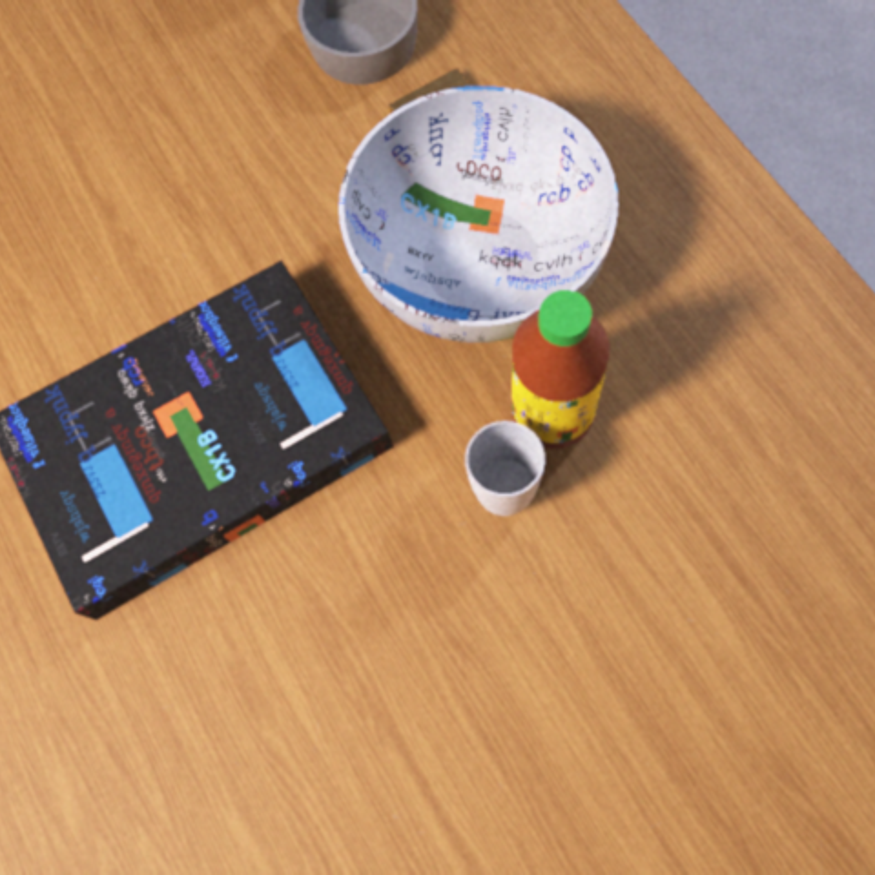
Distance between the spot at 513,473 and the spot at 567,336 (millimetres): 159
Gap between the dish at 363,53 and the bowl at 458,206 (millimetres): 98
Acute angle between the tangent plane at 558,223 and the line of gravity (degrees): 50
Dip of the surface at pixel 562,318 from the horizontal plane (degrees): 0
